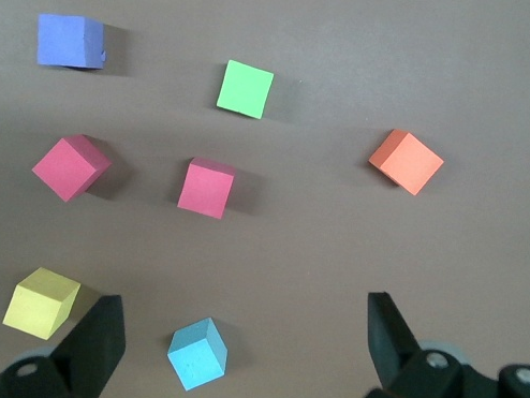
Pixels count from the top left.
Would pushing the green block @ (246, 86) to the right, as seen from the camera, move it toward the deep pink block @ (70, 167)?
no
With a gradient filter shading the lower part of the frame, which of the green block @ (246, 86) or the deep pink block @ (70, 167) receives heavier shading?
the deep pink block
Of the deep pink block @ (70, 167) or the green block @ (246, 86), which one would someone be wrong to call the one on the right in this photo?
the deep pink block
